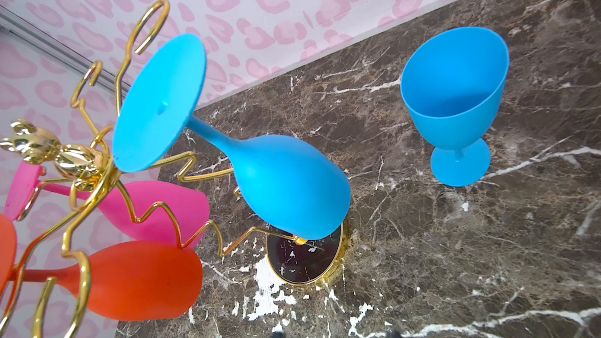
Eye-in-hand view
Does the blue goblet near (456, 90) measure wider than 20 centimetres across? Yes or no?

no

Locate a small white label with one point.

I can't find the small white label in this picture.

